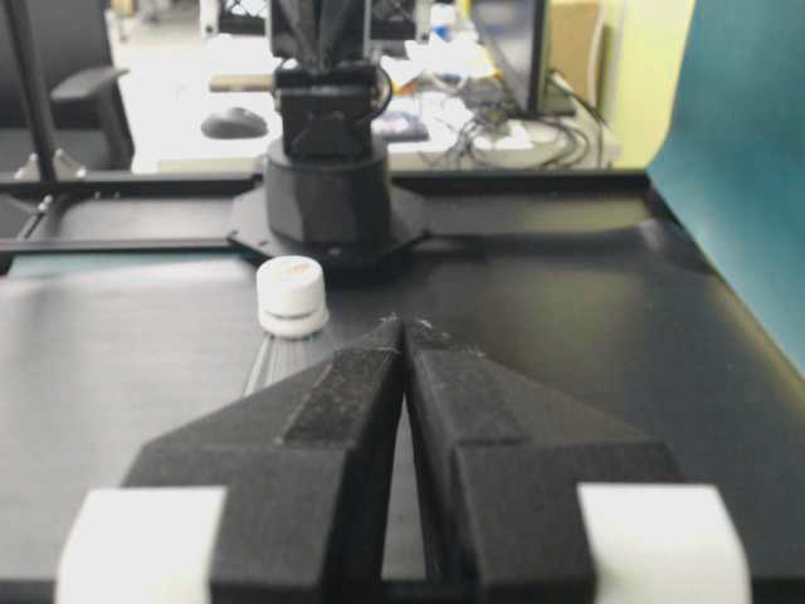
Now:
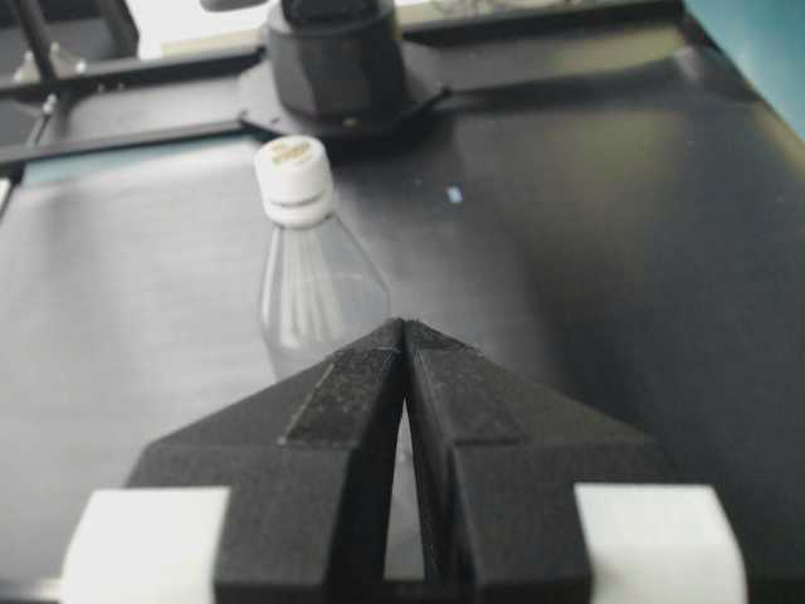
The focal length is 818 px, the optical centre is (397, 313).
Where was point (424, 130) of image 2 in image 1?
[403, 267]
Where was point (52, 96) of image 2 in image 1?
[48, 196]
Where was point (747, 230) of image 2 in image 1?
[699, 390]
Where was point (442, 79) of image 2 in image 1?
[423, 223]
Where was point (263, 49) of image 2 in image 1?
[259, 177]
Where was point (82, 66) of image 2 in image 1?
[82, 172]
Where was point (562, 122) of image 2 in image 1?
[533, 274]
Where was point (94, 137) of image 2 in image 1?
[86, 239]
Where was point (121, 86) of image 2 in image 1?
[117, 195]
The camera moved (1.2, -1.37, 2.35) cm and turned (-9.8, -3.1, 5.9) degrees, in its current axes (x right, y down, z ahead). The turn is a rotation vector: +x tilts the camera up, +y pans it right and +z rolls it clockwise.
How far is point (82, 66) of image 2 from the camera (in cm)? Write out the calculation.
Same point in image 1: (82, 172)
Lens distortion: small
Corrected for the turn = (82, 172) rotated by (9.8, 3.1, -5.9) degrees = (100, 59)
Parallax in x = 100 - 82 = 18 px
Pixels from centre = 100 - 397 = -297 px
Depth = (focal length × move right - pixels from centre × move ahead) / parallax = (818 × 1.2 - (-297) × 2.35) / 18 = (981.6 - (-697.95)) / 18 = 1679.55 / 18 = 93.3 cm
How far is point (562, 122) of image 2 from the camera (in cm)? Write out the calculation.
Same point in image 1: (533, 274)
Lens distortion: small
Corrected for the turn = (533, 274) rotated by (9.8, 3.1, -5.9) degrees = (571, 113)
Parallax in x = 571 - 562 = 9 px, too small to triangulate
Depth by eye ≈ 75.5 cm
